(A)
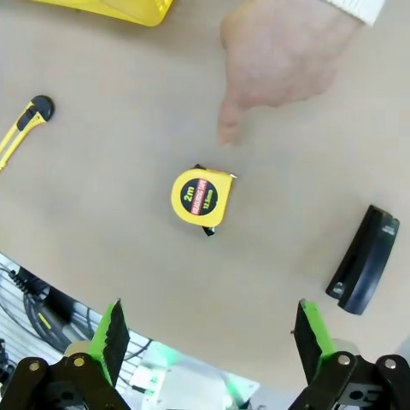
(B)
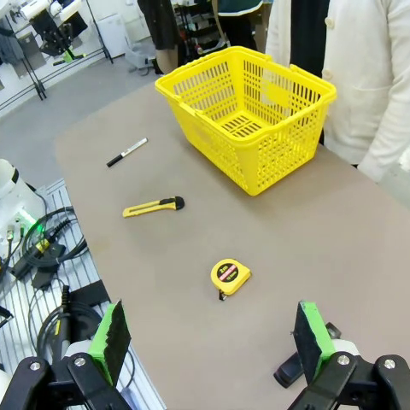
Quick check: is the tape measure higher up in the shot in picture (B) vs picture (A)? no
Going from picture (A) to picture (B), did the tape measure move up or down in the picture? down
